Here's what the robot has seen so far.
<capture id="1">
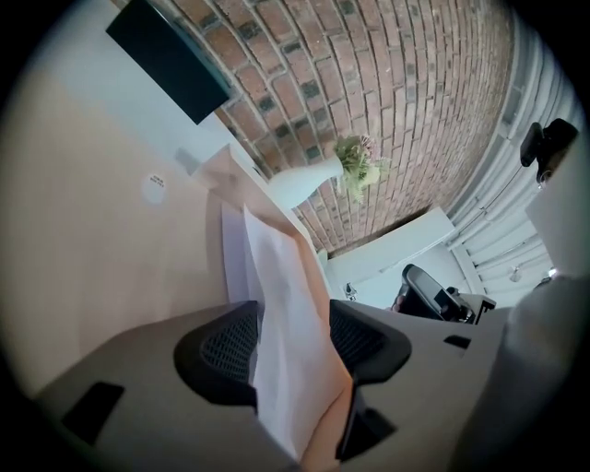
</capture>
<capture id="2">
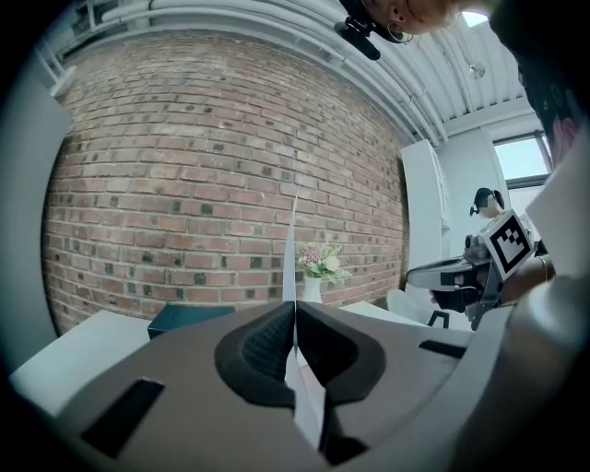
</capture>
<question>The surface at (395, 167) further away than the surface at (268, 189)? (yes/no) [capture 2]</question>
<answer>Yes</answer>
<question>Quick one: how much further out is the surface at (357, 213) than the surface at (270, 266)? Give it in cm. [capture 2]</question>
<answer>23.0 centimetres</answer>
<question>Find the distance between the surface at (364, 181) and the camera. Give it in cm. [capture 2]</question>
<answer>81.1 centimetres</answer>
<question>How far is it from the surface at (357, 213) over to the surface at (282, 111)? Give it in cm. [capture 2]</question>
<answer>67.9 centimetres</answer>
